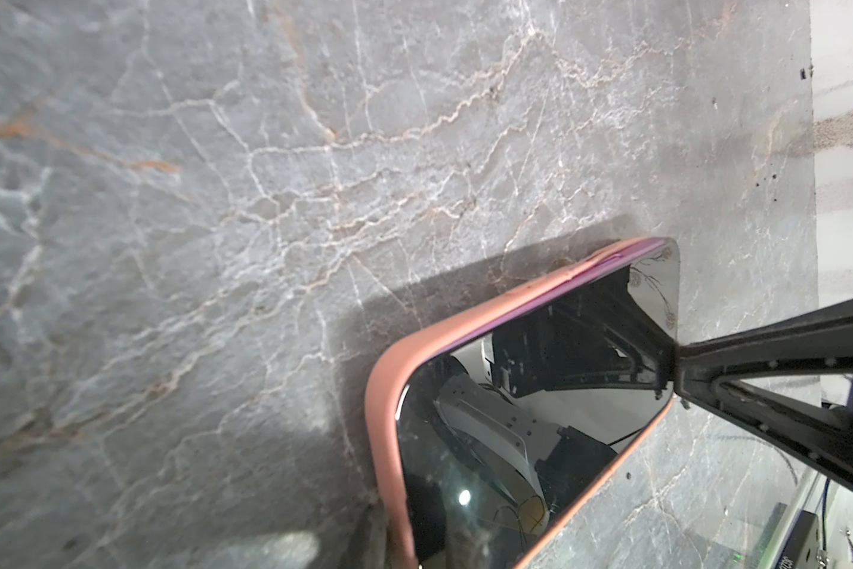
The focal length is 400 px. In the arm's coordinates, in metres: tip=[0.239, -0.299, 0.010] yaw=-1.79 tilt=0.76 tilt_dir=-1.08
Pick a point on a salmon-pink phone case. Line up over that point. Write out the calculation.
Salmon-pink phone case: at (467, 325)
Going straight down, the gripper lands at: (404, 524)
Gap right in the image ≈ 0.018 m
Gap up in the image ≈ 0.043 m
Image right, in the arm's axes = (cos(yaw), sin(yaw)) = (cos(-1.79), sin(-1.79)) = (-0.217, -0.976)
Image up, in the arm's axes = (-sin(yaw), cos(yaw)) = (0.976, -0.217)
Move = gap right × image right + gap up × image up = 0.018 × (-0.217, -0.976) + 0.043 × (0.976, -0.217) = (0.038, -0.027) m
New position = tip + move = (0.239, -0.299) + (0.038, -0.027) = (0.277, -0.326) m
Length of the move = √(0.038² + (-0.027)²) = 0.047 m
Already lined up (within 0.02 m)? 0.047 ≥ 0.02, so no
